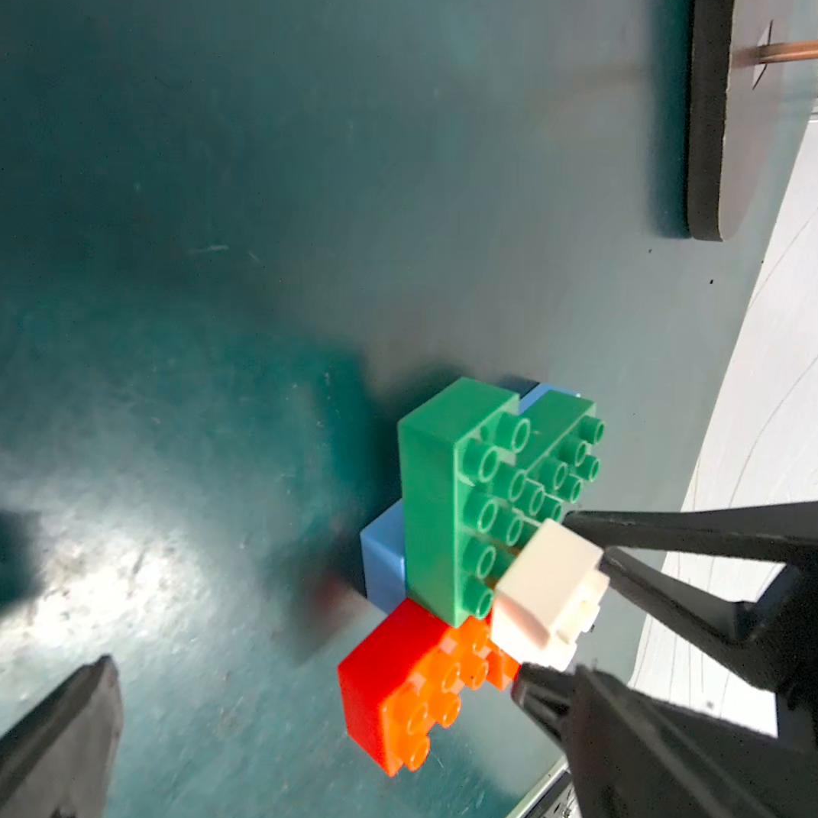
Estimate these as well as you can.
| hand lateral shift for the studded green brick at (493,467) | right by 0.038 metres |
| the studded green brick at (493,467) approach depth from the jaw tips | 0.051 metres |
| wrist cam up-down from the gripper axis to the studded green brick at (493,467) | up by 0.016 metres |
